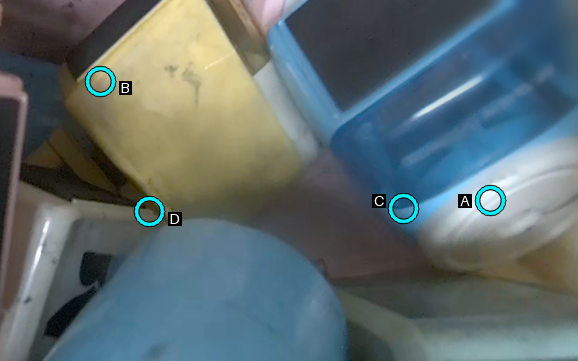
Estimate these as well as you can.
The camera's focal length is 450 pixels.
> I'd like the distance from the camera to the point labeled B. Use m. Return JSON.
{"result_m": 0.119}
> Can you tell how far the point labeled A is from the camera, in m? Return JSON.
{"result_m": 0.121}
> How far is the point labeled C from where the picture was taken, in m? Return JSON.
{"result_m": 0.127}
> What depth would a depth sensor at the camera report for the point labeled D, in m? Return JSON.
{"result_m": 0.136}
